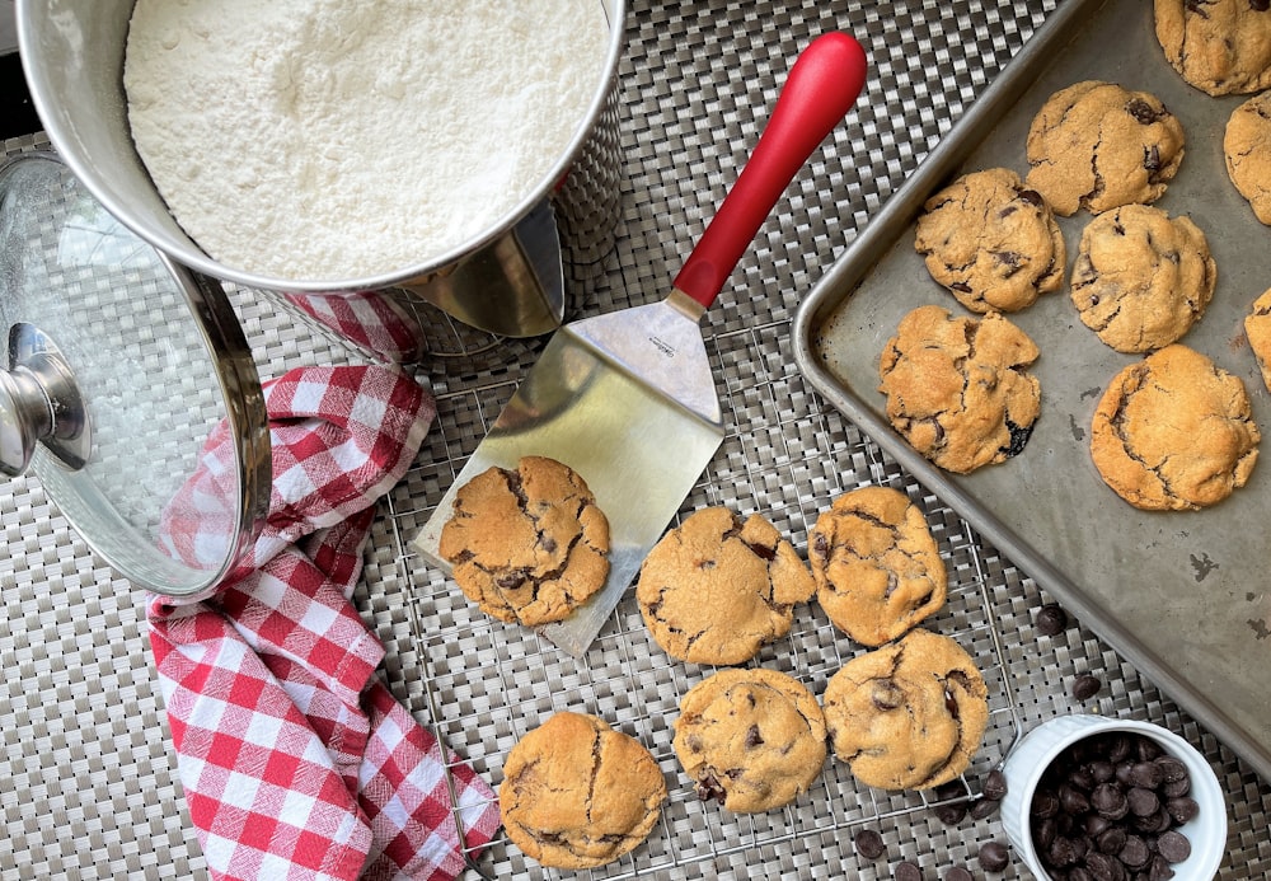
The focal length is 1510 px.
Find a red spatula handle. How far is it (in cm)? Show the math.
Position in the image: (777, 159)
Endpoints: (690, 296), (850, 37)
Size in pixels = √((850 − 690)² + (296 − 37)²) = 304 px
True size ≈ 12.1 cm
Depth = focal length × true size ÷ size in pixels = 1510 × 12.1 ÷ 304 = 60.1 cm
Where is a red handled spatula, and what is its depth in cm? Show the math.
Position in the image: (657, 362)
Endpoints: (545, 632), (845, 37)
Size in pixels = √((845 − 545)² + (632 − 37)²) = 666 px
True size ≈ 29.5 cm
Depth = focal length × true size ÷ size in pixels = 1510 × 29.5 ÷ 666 = 66.9 cm
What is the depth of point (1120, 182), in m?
0.66
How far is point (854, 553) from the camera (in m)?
0.66
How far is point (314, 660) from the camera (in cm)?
66.8
